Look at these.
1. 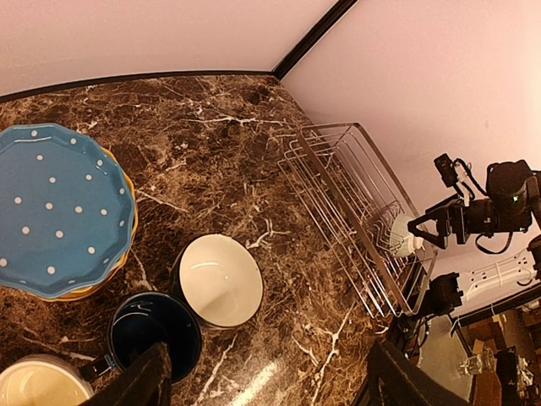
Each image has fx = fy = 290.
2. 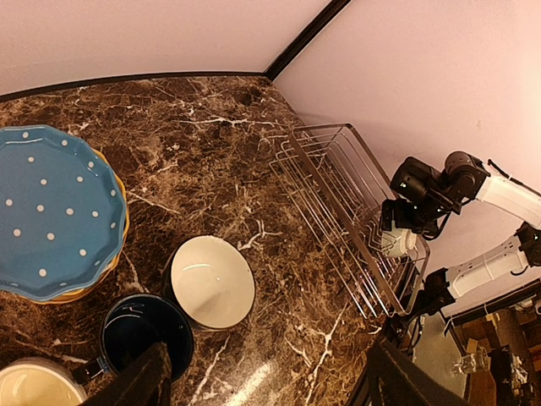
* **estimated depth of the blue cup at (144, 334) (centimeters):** 28
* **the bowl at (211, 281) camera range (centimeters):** 36
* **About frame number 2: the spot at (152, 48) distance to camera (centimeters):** 47
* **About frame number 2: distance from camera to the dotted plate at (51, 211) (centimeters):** 24
